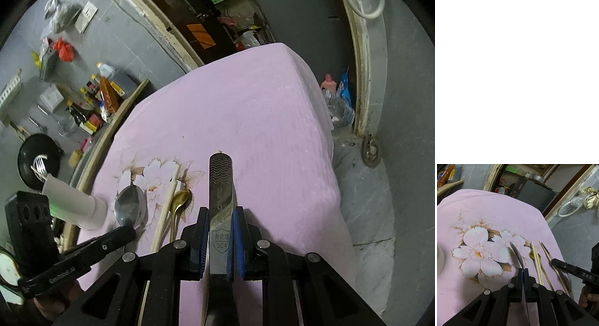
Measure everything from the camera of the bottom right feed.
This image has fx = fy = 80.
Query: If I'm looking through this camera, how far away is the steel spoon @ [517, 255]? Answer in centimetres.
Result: roughly 14.1 centimeters
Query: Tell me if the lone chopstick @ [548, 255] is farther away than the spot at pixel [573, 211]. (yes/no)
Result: no
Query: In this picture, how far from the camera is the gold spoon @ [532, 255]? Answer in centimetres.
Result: roughly 17.1 centimeters
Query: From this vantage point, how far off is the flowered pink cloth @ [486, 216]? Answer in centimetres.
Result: roughly 17.7 centimeters
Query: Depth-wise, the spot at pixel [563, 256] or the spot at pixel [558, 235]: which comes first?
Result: the spot at pixel [563, 256]
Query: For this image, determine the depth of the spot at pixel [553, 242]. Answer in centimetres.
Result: roughly 25.4 centimeters
